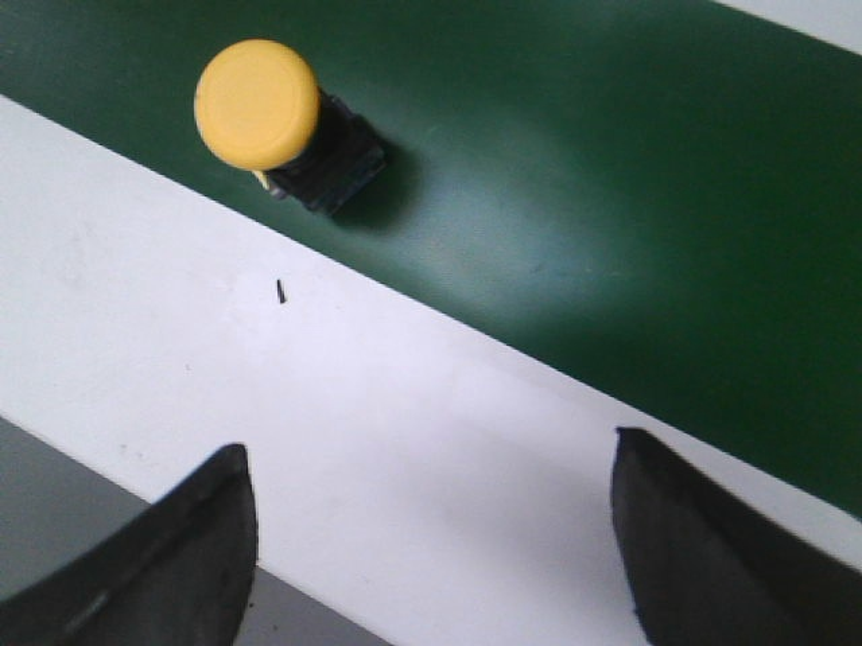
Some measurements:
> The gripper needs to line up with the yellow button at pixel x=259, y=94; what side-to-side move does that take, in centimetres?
left: 5
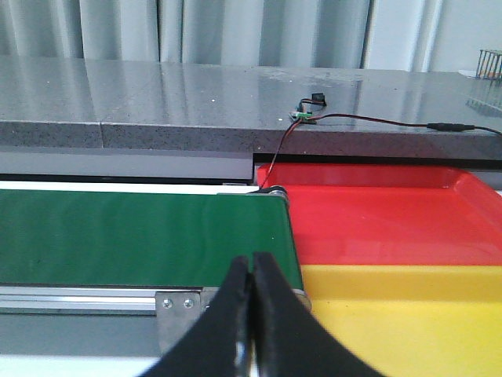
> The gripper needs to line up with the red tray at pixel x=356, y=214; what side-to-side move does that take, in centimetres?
right: 14
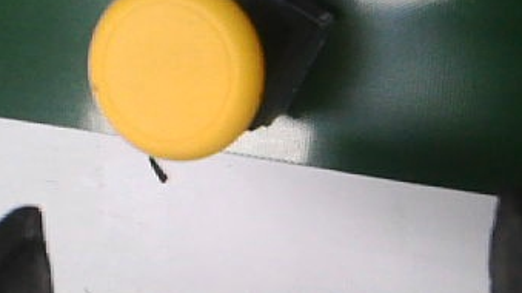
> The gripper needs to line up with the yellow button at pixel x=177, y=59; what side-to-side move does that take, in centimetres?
left: 2
